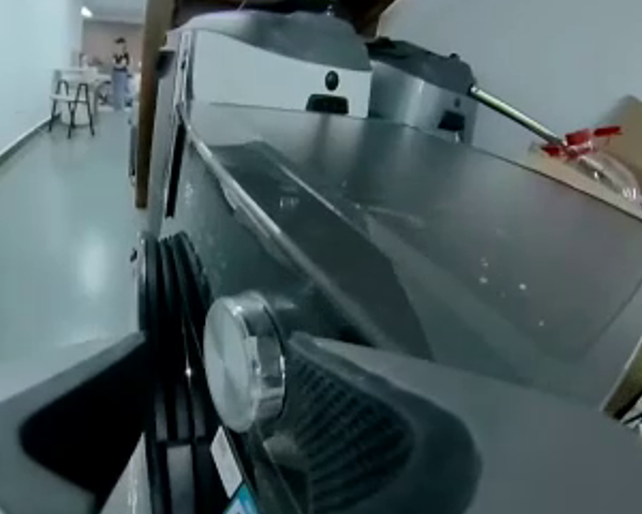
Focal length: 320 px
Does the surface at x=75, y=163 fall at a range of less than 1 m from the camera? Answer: no
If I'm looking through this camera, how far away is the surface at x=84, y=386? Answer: ~0.060 m
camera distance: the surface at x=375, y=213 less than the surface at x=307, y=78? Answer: yes
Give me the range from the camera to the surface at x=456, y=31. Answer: ~1.410 m
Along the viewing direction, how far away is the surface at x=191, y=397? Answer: ~0.267 m
